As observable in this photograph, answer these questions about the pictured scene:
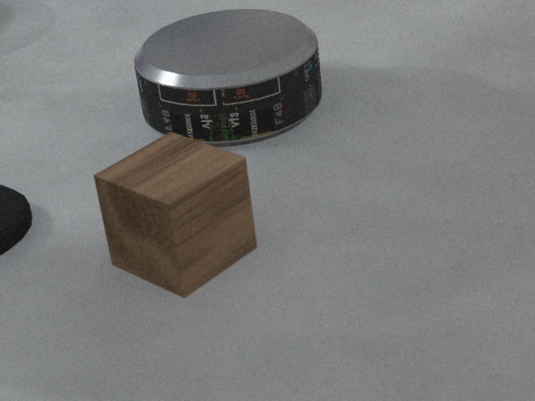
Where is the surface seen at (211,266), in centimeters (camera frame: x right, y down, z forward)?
(-2.1, 2.4, 41.7)

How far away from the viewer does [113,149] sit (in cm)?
51.8

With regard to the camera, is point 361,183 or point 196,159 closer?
point 196,159

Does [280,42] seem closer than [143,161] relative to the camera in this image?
No

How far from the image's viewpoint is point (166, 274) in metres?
0.411

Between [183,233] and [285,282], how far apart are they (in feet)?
0.138

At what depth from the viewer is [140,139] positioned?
0.523 metres

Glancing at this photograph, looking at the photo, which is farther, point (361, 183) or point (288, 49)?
point (288, 49)

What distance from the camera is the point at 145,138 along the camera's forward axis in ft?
1.720

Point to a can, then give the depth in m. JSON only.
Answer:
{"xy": [229, 76], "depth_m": 0.491}

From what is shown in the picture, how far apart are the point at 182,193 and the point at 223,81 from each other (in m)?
0.106

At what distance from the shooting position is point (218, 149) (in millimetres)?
422

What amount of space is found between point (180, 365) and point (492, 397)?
102 mm

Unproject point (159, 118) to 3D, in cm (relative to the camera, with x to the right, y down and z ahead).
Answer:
(-4.9, -3.7, 51.2)

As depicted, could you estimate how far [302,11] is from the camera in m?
0.641

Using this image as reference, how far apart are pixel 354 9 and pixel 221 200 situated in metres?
0.257

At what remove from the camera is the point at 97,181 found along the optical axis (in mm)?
415

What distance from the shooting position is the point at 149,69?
507 mm
